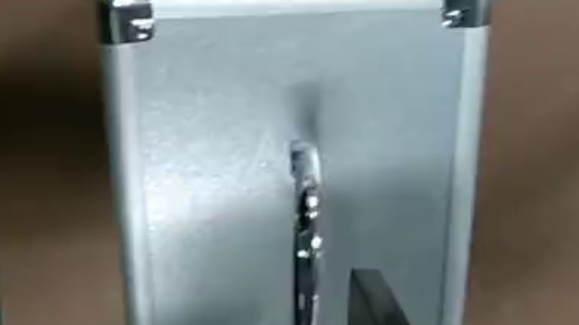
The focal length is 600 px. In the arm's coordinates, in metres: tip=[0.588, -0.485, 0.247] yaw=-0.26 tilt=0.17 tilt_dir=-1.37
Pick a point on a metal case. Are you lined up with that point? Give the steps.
Metal case: at (248, 62)
Spot straight below the gripper: (175, 147)
Error right in the image ≈ 0.030 m
Error up in the image ≈ 0.036 m
Image right, in the arm's axes = (cos(yaw), sin(yaw)) = (cos(-0.26), sin(-0.26)) = (0.966, -0.257)
Image up, in the arm's axes = (-sin(yaw), cos(yaw)) = (0.257, 0.966)
Move = error right × image right + error up × image up = 0.030 × (0.966, -0.257) + 0.036 × (0.257, 0.966) = (0.038, 0.027) m
Target = tip + move = (0.588, -0.485) + (0.038, 0.027) = (0.626, -0.458) m
Distance to move = √(0.038² + 0.027²) = 0.047 m
Lined up (within 0.02 m)? 0.047 ≥ 0.02, so no
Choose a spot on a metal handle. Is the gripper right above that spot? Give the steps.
Metal handle: at (307, 252)
Spot straight below the gripper: (175, 147)
Error right in the image ≈ 0.051 m
Error up in the image ≈ -0.037 m
Image right, in the arm's axes = (cos(yaw), sin(yaw)) = (cos(-0.26), sin(-0.26)) = (0.966, -0.257)
Image up, in the arm's axes = (-sin(yaw), cos(yaw)) = (0.257, 0.966)
Move = error right × image right + error up × image up = 0.051 × (0.966, -0.257) + (-0.037) × (0.257, 0.966) = (0.040, -0.049) m
Target = tip + move = (0.588, -0.485) + (0.040, -0.049) = (0.628, -0.534) m
Distance to move = √(0.040² + (-0.049)²) = 0.063 m
Lined up (within 0.02 m)? 0.063 ≥ 0.02, so no
